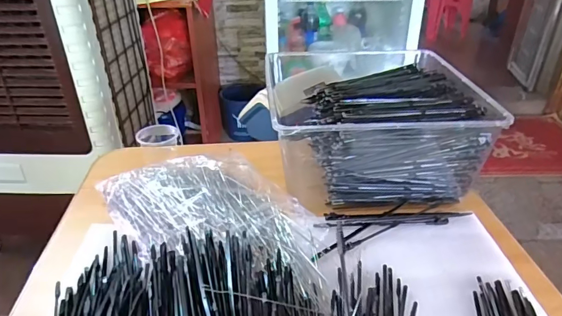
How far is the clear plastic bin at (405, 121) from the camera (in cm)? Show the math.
Edge pixels: (271, 124), (514, 119)
Actual size ~ 37.1 cm
Apparent size = sqrt((514 - 271)**2 + (124 - 119)**2) = 243 px
Focal length ~ 420 px
Depth = focal length * actual size / apparent size = 420 * 37.1 / 243 = 64.1 cm
